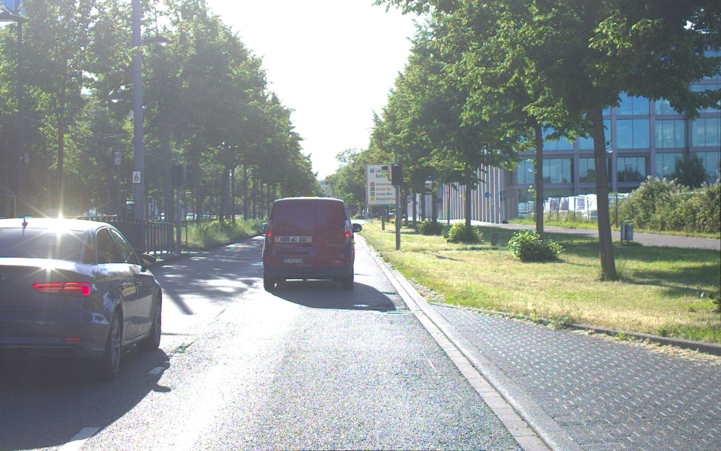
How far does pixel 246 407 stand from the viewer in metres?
10.1

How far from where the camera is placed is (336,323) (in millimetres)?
18183

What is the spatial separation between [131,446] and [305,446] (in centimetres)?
115

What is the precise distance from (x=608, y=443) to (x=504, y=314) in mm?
10004

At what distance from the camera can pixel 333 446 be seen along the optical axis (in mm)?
8508

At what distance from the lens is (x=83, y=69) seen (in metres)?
27.7

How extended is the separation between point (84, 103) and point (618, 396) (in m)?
20.3

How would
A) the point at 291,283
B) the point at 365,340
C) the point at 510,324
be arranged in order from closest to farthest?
the point at 365,340
the point at 510,324
the point at 291,283

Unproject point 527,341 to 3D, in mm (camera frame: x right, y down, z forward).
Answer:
(1969, 1389, 14952)

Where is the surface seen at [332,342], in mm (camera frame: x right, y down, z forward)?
(-309, 1448, 15374)

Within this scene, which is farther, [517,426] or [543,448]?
[517,426]

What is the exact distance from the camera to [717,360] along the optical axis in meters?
12.2

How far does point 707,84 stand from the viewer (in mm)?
26851

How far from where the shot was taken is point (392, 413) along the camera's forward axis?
9.91 meters

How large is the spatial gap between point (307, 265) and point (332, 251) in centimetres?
55

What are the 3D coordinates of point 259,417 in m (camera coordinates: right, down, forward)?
(-0.74, 1.46, 9.63)

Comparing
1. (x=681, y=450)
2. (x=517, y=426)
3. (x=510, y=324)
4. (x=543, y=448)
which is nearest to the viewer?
(x=681, y=450)

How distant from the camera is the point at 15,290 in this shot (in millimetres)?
9814

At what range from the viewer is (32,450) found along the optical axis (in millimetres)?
8238

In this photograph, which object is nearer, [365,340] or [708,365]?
[708,365]

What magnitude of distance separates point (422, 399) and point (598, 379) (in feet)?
5.56

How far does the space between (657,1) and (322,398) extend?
1076 cm
